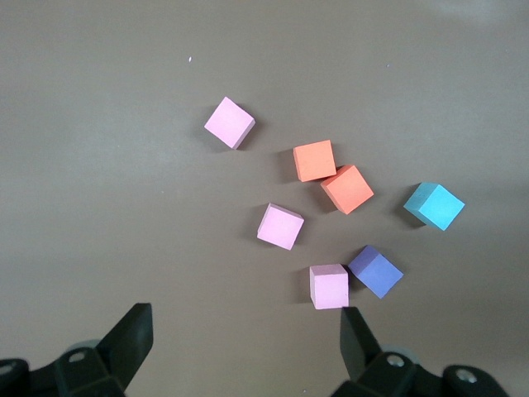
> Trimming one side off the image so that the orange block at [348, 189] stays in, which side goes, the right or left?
left
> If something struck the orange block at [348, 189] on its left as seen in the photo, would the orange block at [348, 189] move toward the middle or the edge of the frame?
the edge
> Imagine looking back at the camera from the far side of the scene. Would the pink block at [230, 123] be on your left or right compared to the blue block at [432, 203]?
right
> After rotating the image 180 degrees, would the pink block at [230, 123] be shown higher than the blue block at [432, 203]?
no
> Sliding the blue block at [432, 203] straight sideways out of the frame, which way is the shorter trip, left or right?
right
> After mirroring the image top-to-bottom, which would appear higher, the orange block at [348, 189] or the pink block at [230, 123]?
the orange block
